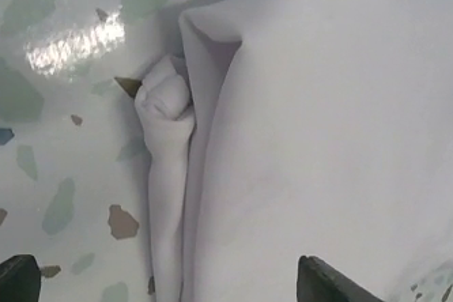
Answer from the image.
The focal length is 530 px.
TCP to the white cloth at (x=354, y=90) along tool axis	0.11 m
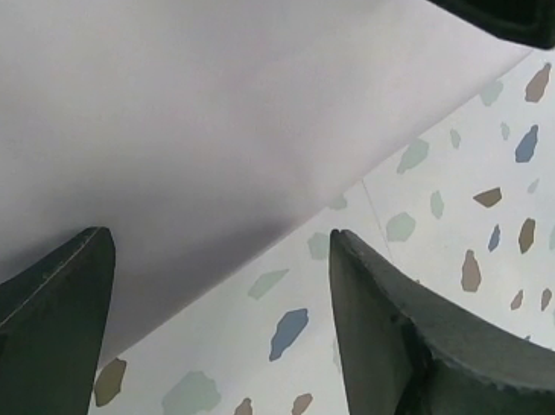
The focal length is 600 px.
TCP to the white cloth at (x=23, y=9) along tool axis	0.03 m
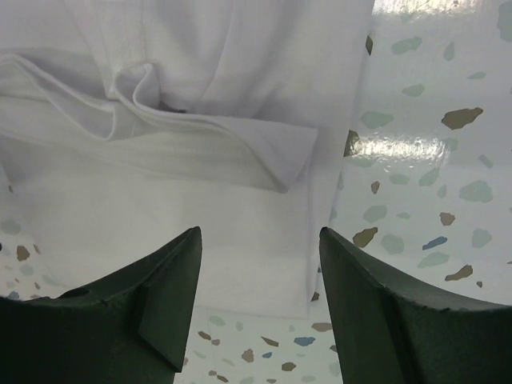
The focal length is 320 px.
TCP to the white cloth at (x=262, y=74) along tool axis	0.08 m
